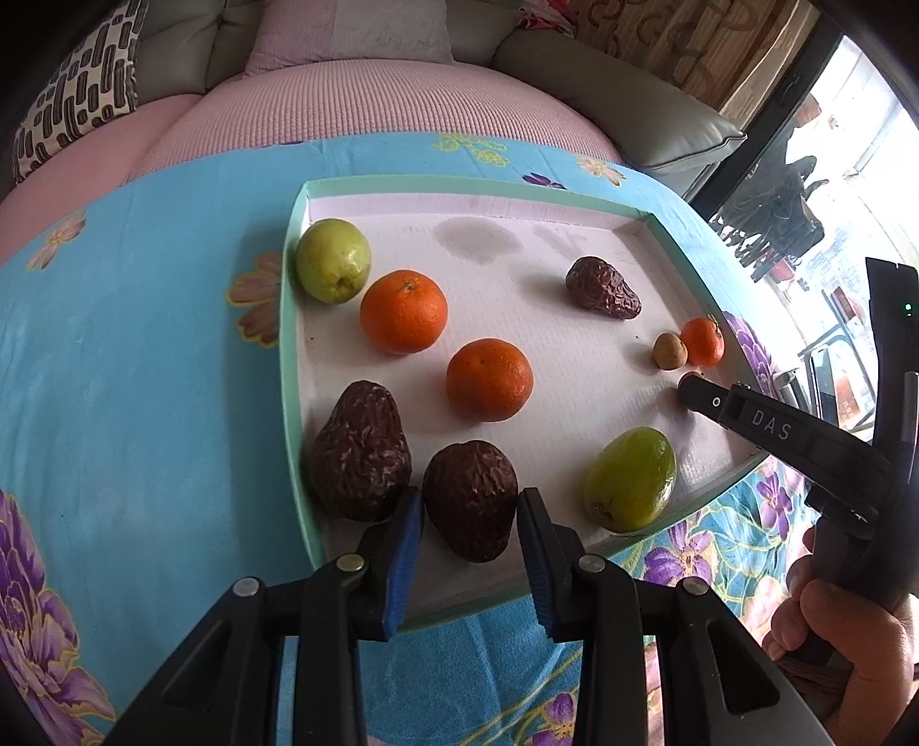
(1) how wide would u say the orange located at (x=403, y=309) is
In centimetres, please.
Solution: I'd put it at 3.8 centimetres.
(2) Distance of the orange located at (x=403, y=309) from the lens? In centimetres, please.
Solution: Roughly 13.8 centimetres.
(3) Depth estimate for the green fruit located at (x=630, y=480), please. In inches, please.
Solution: About 5.1 inches.
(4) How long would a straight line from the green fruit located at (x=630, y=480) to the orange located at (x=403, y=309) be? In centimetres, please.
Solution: Looks like 11.5 centimetres.
